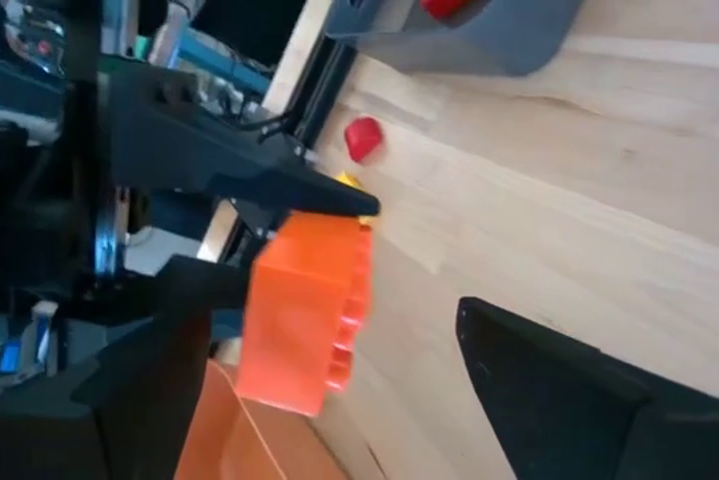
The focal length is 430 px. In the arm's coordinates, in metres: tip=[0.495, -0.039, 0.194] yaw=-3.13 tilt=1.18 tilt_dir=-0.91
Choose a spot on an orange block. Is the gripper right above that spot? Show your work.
Orange block: at (309, 287)
Where the gripper would land: (653, 376)
Gap right in the image ≈ 0.009 m (measured parallel to the ground, though from here the point appears left of the landing spot)
Gap up in the image ≈ 0.000 m
Image right, in the arm's axes = (cos(yaw), sin(yaw)) = (cos(-3.13), sin(-3.13)) = (-1.000, -0.012)
Image up, in the arm's axes = (-sin(yaw), cos(yaw)) = (0.012, -1.000)
Move = gap right · image right + gap up · image up = 0.009 · (-1.000, -0.012) + 0.000 · (0.012, -1.000) = (-0.009, 0.000) m
Target = tip + move = (0.495, -0.039) + (-0.009, 0.000) = (0.486, -0.039) m
Length of the move = √((-0.009)² + 0.000²) = 0.009 m
Lined up (within 0.02 m)? 0.009 < 0.02, so yes
